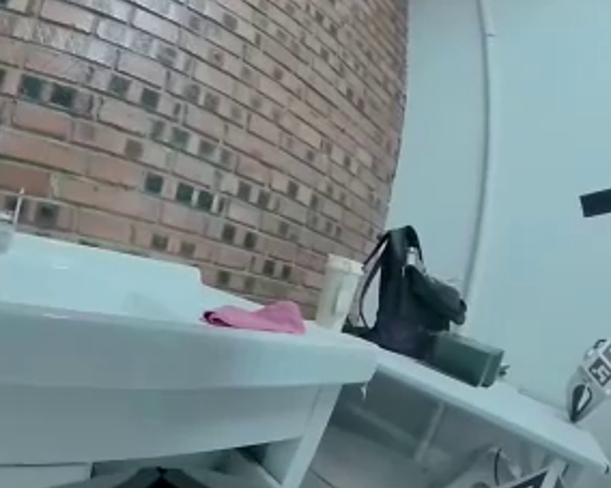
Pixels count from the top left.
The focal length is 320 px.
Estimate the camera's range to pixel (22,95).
44.9 centimetres
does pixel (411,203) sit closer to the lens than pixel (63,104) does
no
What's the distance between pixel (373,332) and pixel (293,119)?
64.9 centimetres
